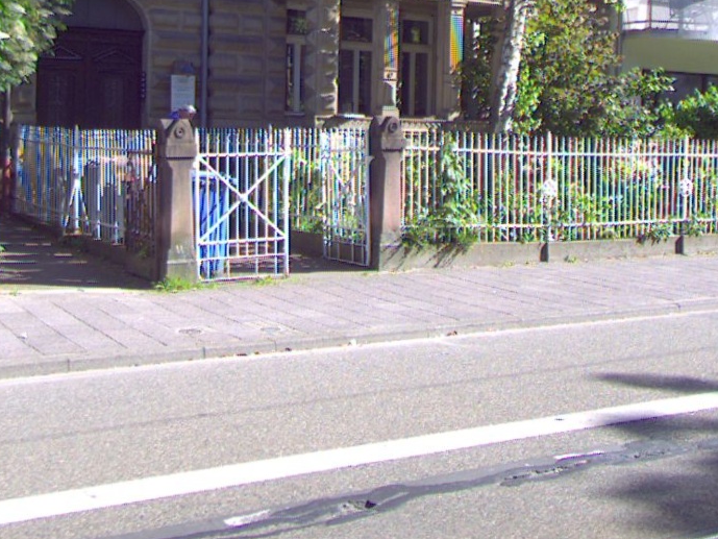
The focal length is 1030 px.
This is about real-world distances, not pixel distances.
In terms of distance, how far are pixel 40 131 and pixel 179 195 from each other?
4.40 m

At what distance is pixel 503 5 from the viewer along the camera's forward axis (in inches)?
608

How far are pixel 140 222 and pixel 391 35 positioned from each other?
9.09m

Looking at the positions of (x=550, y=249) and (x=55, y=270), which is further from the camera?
(x=550, y=249)

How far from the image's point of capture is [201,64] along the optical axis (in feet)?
53.2

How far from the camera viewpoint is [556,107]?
17763mm

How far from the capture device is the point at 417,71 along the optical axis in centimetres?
1907

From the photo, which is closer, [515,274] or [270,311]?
[270,311]

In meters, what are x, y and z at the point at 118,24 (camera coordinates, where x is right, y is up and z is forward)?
(-3.84, 3.73, 15.78)

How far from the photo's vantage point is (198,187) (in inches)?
399

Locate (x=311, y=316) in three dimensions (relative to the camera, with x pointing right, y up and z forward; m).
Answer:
(-0.40, -0.35, 8.23)

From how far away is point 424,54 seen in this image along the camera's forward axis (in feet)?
62.5

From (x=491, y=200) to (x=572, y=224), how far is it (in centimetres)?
147

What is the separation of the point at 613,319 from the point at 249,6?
963 centimetres

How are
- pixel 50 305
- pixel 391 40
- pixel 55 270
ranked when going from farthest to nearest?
pixel 391 40
pixel 55 270
pixel 50 305

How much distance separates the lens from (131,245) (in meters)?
10.1

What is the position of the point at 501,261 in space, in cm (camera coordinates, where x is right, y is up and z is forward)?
(155, 10, 1163)

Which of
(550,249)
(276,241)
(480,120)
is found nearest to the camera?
(276,241)

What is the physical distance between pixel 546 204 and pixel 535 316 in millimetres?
4133

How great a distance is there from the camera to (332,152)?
1162 cm

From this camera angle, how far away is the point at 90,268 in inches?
399

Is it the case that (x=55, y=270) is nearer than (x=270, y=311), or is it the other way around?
(x=270, y=311)

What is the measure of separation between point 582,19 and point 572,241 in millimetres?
6409
